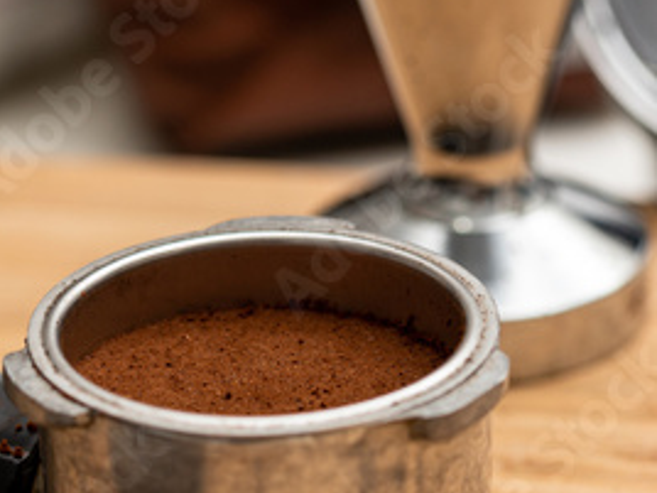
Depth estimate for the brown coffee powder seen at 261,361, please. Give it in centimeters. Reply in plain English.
I'd estimate 41.6 cm.
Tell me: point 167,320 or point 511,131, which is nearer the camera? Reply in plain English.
I'd say point 167,320.
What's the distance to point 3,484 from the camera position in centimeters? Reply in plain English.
I'd say 41.4 cm.
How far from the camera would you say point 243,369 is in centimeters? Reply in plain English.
Approximately 41.3 cm.
